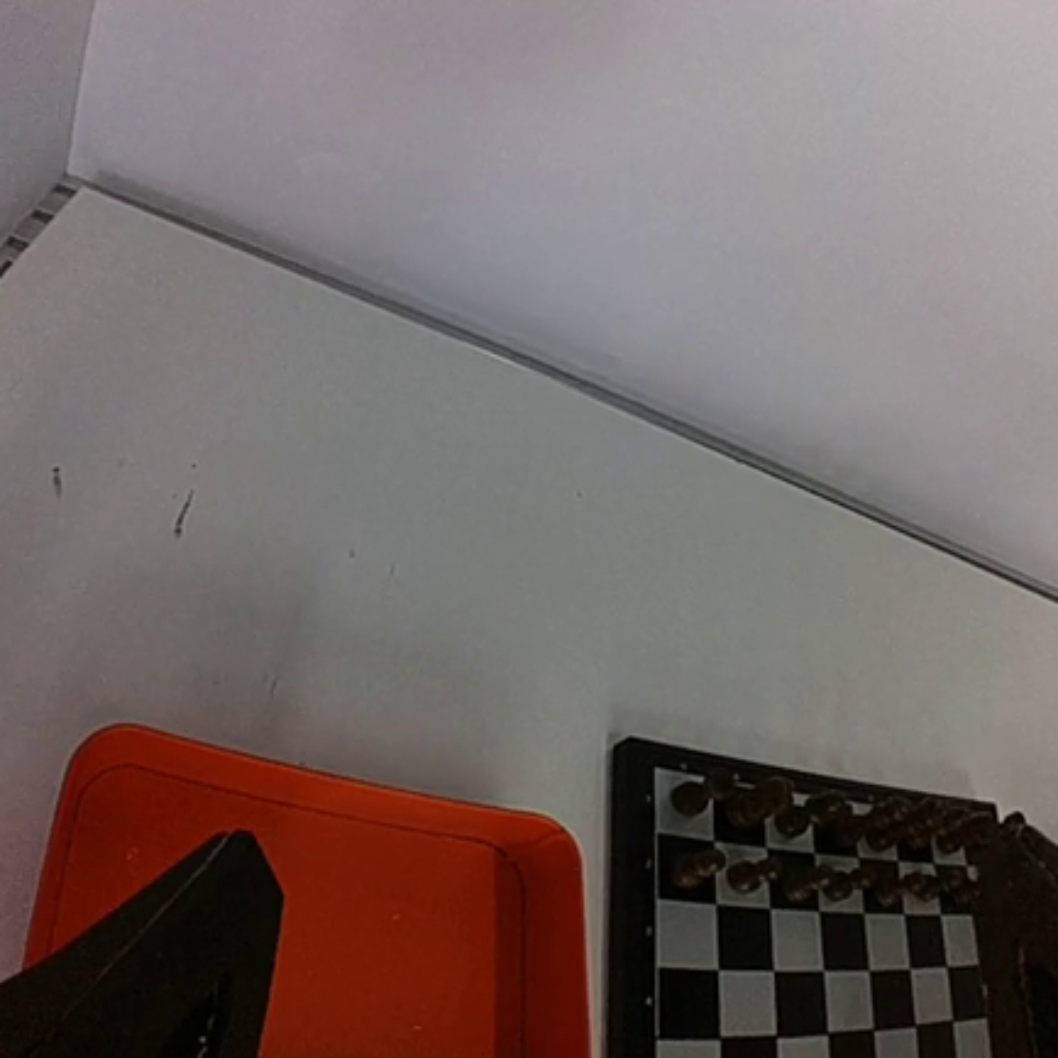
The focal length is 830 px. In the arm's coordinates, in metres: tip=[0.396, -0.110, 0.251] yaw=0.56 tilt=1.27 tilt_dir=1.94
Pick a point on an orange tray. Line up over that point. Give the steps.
Orange tray: pixel (433, 944)
Going straight down, the gripper lands at: (273, 1007)
Error right in the picture ≈ 0.059 m
Error up in the picture ≈ 0.039 m
Picture right, in the arm's axes = (cos(yaw), sin(yaw)) = (cos(0.56), sin(0.56)) = (0.847, 0.531)
Picture up, in the arm's axes = (-sin(yaw), cos(yaw)) = (-0.531, 0.847)
Move = error right × picture right + error up × picture up = 0.059 × (0.847, 0.531) + 0.039 × (-0.531, 0.847) = (0.029, 0.064) m
Target = tip + move = (0.396, -0.110) + (0.029, 0.064) = (0.425, -0.046) m
Length of the move = √(0.029² + 0.064²) = 0.070 m
Already lined up (within 0.02 m)? 0.070 ≥ 0.02, so no
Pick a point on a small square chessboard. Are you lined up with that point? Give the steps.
Small square chessboard: pixel (775, 973)
Going straight down, the gripper lands at: (273, 1007)
Error right in the picture ≈ 0.219 m
Error up in the picture ≈ 0.040 m
Picture right, in the arm's axes = (cos(yaw), sin(yaw)) = (cos(0.56), sin(0.56)) = (0.847, 0.531)
Picture up, in the arm's axes = (-sin(yaw), cos(yaw)) = (-0.531, 0.847)
Move = error right × picture right + error up × picture up = 0.219 × (0.847, 0.531) + 0.040 × (-0.531, 0.847) = (0.164, 0.150) m
Target = tip + move = (0.396, -0.110) + (0.164, 0.150) = (0.560, 0.040) m
Length of the move = √(0.164² + 0.150²) = 0.222 m
Lined up (within 0.02 m)? 0.222 ≥ 0.02, so no
